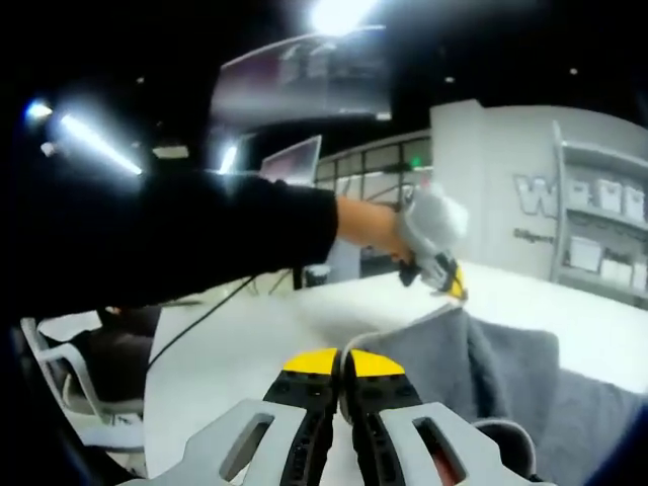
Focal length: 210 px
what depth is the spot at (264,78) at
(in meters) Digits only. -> 0.484
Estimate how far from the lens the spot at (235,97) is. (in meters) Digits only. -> 0.529
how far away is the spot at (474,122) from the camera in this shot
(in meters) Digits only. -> 1.915
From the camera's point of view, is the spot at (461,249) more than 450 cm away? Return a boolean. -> False
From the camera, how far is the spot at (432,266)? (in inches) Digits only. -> 10.6
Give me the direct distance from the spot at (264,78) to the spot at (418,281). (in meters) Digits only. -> 0.808
